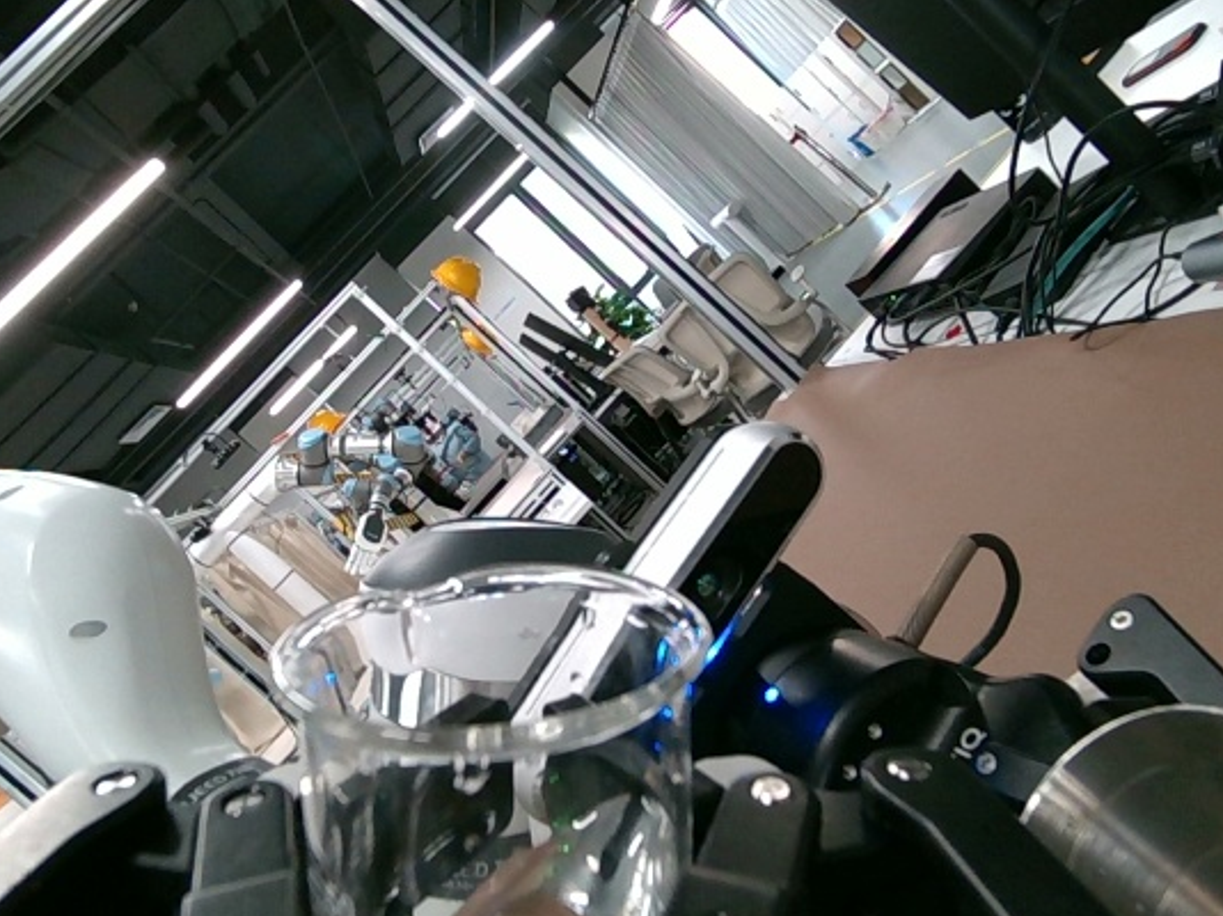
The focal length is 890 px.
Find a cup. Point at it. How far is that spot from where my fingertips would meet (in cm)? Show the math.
Where the fingertips would meet: pixel (533, 706), depth ~ 16.4 cm
Cup: pixel (498, 763), depth ~ 9.2 cm
Forward = object depth - fingertip depth = 9.2 - 16.4 = -7.2 cm
Right of the fingertips ~ 0.1 cm
Down from the fingertips ~ -2.0 cm
Total distance = sqrt(forward**2 + right**2 + down**2) = sqrt((-7.2)**2 + 0.1**2 + (-2.0)**2) = 7.5 cm
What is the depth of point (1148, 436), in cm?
55.2
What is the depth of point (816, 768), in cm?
20.7
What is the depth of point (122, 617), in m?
0.411
